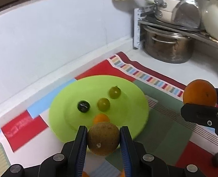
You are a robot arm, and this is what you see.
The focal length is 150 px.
### Need to know the nearer one: the brownish-green fruit seen at column 103, row 138 or the green plate seen at column 135, row 98.
brownish-green fruit

### Figure out the depth difference between pixel column 99, row 125 and the closer pixel column 28, row 171
Give it in meters.
0.044

### Guess how far pixel column 118, row 73 is from the lens. Give it in meters.
0.429

### Who is nearer to the camera, pixel column 73, row 2 or pixel column 20, row 14?
pixel column 20, row 14

### How far back from the lens is pixel column 13, row 112? Give it in meters.
0.291

### Tell me the distance from the camera to pixel column 28, row 4. Give it in meters.
0.235

